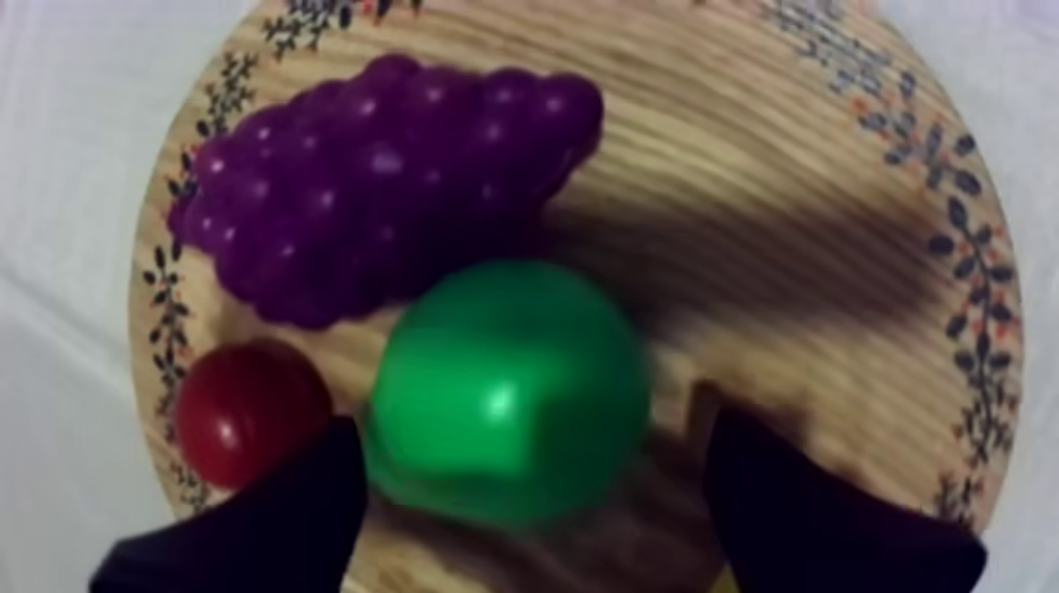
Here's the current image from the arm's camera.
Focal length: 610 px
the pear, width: ~2.5 in
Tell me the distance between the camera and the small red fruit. ~6.8 in
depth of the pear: ~4.9 in
